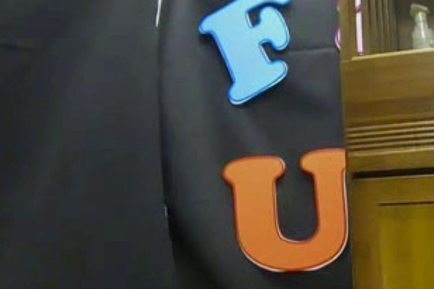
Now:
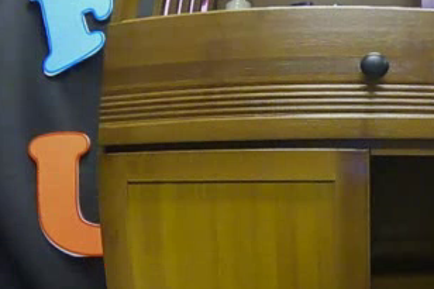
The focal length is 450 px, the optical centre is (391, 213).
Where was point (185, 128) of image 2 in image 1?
[431, 155]
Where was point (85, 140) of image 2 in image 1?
[280, 163]
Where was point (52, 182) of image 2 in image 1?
[250, 203]
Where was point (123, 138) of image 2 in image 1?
[374, 165]
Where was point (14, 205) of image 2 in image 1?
[210, 225]
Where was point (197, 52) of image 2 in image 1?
[433, 87]
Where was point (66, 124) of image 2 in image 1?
[260, 149]
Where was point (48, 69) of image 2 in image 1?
[234, 98]
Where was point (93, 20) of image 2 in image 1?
[272, 50]
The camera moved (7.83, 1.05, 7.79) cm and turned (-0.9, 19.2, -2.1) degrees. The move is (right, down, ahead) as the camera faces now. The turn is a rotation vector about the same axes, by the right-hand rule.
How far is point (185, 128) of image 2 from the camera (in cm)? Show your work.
Match in image 1: (431, 155)
Lens distortion: too large to triangulate
Depth ≈ 37.9 cm
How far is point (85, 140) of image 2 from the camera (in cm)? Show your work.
Match in image 1: (280, 163)
Lens distortion: too large to triangulate
Depth ≈ 75.4 cm
